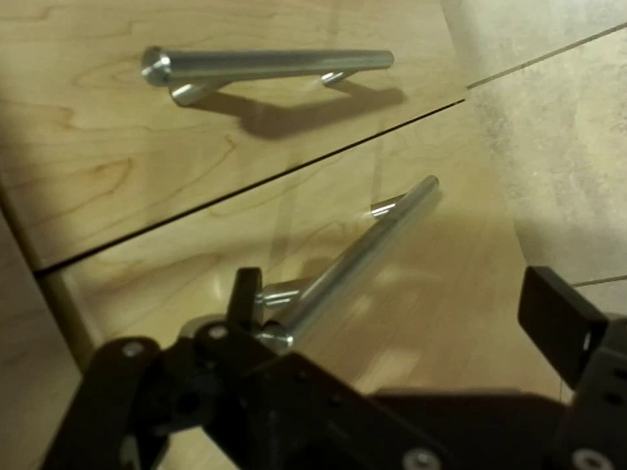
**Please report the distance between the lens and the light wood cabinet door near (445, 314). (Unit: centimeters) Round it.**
~37 centimeters

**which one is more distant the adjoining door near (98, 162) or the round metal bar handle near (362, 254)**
the round metal bar handle

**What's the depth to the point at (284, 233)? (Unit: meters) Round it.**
~0.22 meters

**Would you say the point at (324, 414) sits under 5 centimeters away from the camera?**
no

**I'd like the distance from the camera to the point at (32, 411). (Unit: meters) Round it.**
~0.12 meters

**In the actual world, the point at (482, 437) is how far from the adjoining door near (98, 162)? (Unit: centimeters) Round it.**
~13 centimeters

